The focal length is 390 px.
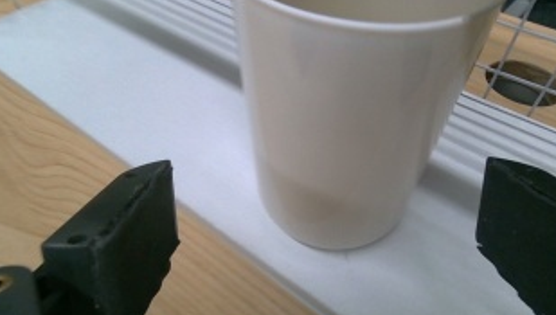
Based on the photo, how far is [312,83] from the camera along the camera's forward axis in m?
0.093

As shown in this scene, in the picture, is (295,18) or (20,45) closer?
(295,18)

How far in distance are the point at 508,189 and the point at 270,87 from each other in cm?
6.1

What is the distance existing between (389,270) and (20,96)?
0.797 feet

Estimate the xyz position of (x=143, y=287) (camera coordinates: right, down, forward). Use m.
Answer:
(-0.026, 0.025, 0.078)

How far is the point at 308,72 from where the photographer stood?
0.297 feet

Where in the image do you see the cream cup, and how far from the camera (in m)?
(360, 89), 0.090 m

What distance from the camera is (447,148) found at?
195 mm

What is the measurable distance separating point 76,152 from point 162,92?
0.057 m

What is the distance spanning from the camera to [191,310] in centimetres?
16.1

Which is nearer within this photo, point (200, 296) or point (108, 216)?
point (108, 216)

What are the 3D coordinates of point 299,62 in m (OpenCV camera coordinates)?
(0.005, -0.022, 0.089)

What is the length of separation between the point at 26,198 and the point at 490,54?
0.305m

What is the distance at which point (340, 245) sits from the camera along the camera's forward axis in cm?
15.4

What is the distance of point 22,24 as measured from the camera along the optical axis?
27.7cm

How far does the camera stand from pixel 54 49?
0.256 metres

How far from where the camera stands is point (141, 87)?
230mm

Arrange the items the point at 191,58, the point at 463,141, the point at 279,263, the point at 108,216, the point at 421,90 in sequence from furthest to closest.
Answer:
1. the point at 191,58
2. the point at 463,141
3. the point at 279,263
4. the point at 421,90
5. the point at 108,216
